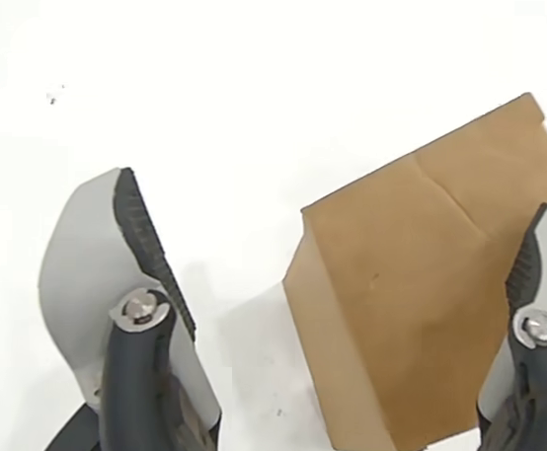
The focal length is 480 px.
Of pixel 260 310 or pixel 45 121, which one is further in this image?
pixel 45 121

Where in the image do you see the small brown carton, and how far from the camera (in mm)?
(420,283), 127 mm

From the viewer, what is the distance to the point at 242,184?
25.0 cm

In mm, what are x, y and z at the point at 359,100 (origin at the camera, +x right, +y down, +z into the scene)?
(52, -77, 283)

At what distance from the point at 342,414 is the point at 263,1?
0.838 ft

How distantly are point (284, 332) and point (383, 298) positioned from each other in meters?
0.10

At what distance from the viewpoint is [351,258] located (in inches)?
5.45

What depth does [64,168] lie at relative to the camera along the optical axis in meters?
0.24

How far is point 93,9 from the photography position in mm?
286

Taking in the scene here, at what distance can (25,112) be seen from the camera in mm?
253

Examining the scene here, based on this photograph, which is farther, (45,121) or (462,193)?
(45,121)

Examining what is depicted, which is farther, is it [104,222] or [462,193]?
[462,193]

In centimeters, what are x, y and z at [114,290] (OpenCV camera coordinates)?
(-2.8, 1.1, 8.8)

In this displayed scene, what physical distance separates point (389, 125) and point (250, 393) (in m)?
0.17

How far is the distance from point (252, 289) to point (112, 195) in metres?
0.14

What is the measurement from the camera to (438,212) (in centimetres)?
12.8

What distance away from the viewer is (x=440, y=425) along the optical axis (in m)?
0.12

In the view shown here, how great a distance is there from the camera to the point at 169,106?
265 millimetres
